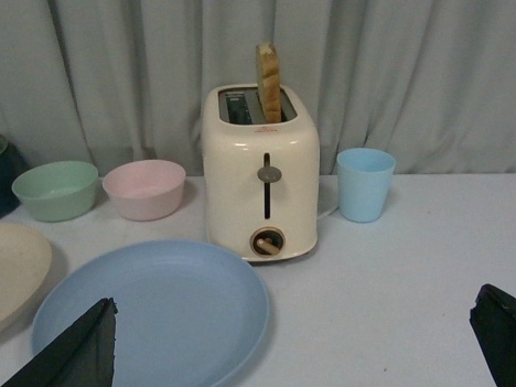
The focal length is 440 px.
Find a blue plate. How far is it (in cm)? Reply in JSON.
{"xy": [192, 302], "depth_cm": 47.0}
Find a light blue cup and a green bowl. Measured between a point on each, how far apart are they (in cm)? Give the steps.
Light blue cup: pixel (358, 170), depth ≈ 55.8 cm
Green bowl: pixel (55, 180), depth ≈ 67.5 cm
Offset in the image plane ≈ 43.5 cm
Depth offset = 67.5 − 55.8 = 11.7 cm
Distance = √(offset in the image plane² + depth offset²) = √(43.5² + 11.7²) = 45.0 cm
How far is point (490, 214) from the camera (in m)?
0.614
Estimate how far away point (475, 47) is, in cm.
60.1
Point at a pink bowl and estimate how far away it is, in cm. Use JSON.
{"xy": [136, 200], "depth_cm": 59.1}
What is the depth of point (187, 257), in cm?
52.3
